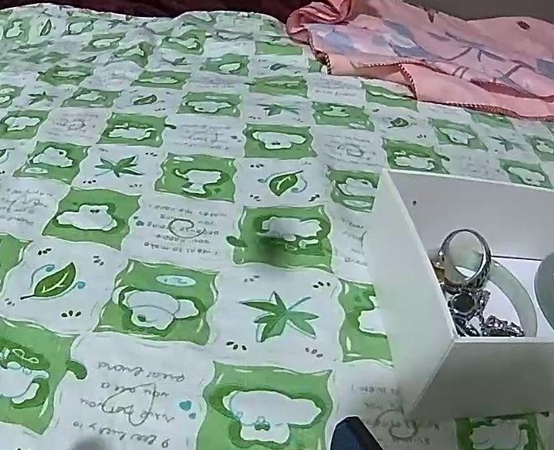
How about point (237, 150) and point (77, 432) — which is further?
point (237, 150)

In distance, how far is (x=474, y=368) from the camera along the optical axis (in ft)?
0.464

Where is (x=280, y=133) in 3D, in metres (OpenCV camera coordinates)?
(0.004, -0.060, 0.312)

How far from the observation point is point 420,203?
0.709ft

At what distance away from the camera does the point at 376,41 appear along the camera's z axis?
18.15 inches

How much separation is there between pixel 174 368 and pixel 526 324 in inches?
6.33

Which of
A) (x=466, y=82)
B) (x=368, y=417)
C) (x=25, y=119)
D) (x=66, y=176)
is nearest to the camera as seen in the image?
(x=368, y=417)

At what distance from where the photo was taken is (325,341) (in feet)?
0.595

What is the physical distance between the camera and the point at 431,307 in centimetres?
15.0

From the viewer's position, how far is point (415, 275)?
166mm

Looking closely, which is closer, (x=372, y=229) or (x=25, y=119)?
(x=372, y=229)

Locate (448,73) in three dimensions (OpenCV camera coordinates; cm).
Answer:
(16.2, -13.9, 40.5)

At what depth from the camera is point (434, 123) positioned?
35.9 cm

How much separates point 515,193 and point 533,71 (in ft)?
1.106

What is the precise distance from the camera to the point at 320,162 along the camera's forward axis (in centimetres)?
28.6

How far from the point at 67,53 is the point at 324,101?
0.267m

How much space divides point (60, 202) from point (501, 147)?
32.0 centimetres

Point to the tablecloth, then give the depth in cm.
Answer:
(119,247), 20.9 cm
